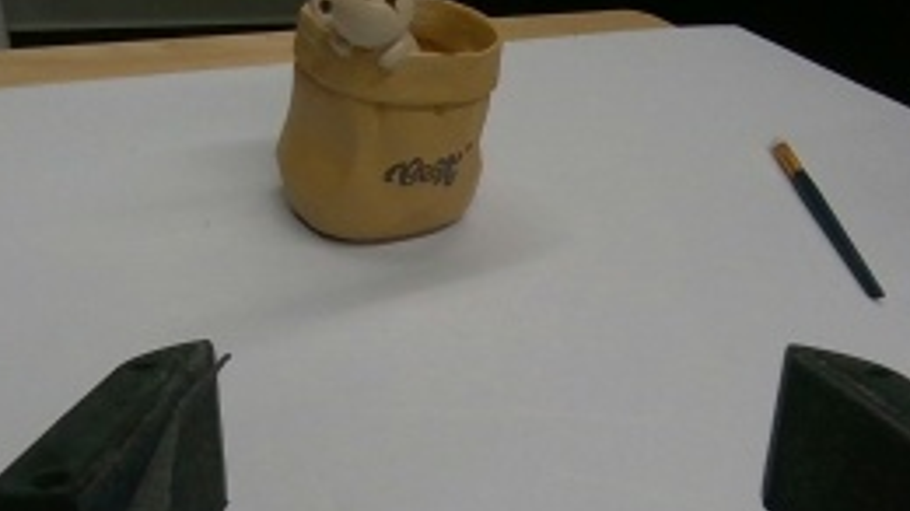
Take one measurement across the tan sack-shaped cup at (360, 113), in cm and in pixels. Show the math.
True size ≈ 7.4 cm
Opposite edges: (292, 102), (482, 133)
Apparent size = √((482 - 292)² + (133 - 102)²) = 193 px
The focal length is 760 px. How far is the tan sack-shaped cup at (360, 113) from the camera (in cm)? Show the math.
Depth = focal length × true size / apparent size = 760 × 7.4 / 193 = 29.1 cm
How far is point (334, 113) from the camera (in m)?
0.28
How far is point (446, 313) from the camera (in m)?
0.28
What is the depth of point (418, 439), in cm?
23.4
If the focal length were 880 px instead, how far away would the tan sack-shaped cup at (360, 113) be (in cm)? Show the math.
Depth = focal length × true size / apparent size = 880 × 7.4 / 193 = 33.7 cm
